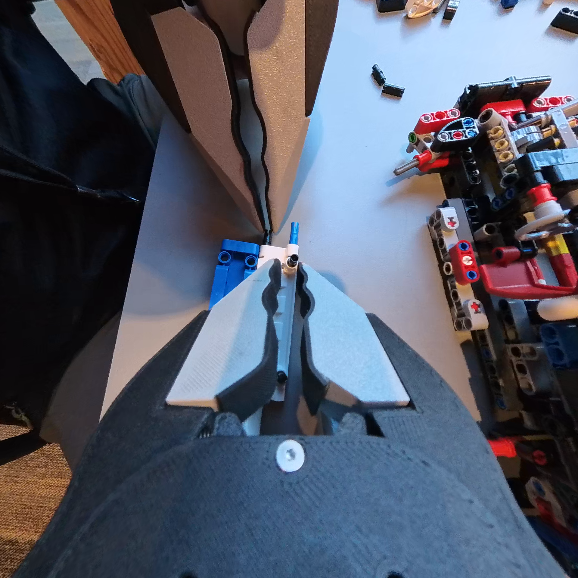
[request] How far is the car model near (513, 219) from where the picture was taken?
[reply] The car model near (513, 219) sits about 12.3 cm away.
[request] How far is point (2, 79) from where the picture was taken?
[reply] Point (2, 79) sits about 15.5 cm away.
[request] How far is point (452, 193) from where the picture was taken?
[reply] Point (452, 193) sits about 15.4 cm away.
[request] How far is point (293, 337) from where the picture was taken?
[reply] Point (293, 337) sits about 14.5 cm away.
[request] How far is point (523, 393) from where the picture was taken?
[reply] Point (523, 393) sits about 11.7 cm away.
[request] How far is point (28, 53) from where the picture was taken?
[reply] Point (28, 53) sits about 17.2 cm away.
